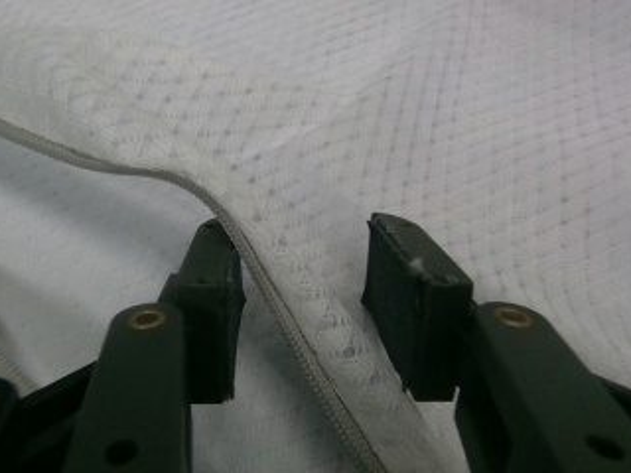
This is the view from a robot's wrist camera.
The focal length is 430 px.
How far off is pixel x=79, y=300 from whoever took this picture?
I'd estimate 4 in.

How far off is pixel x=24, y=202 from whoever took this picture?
I'd estimate 5 in.

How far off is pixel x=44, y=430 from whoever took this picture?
I'd estimate 2 in.

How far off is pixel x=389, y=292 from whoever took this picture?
I'd estimate 4 in.

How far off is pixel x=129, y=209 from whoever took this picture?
I'd estimate 5 in.

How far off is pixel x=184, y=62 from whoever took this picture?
I'd estimate 6 in.

